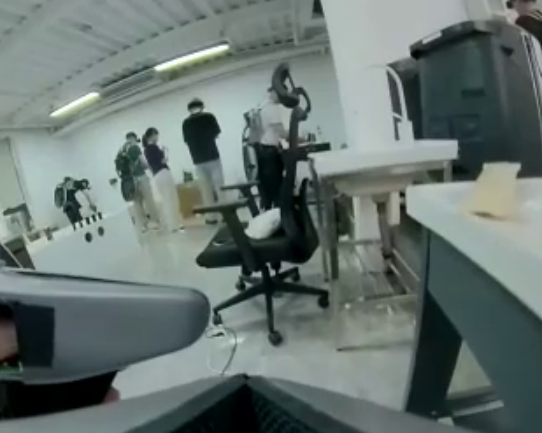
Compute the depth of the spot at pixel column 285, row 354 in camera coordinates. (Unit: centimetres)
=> Approximately 106.0 centimetres.
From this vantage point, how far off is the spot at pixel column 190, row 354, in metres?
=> 1.140 metres or so.
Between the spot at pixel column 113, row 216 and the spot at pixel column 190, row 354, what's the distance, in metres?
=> 2.213 metres or so.
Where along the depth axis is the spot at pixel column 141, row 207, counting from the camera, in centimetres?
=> About 393.7 centimetres from the camera.
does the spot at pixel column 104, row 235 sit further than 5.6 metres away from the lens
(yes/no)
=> No.
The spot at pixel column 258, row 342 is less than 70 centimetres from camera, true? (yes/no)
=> No.
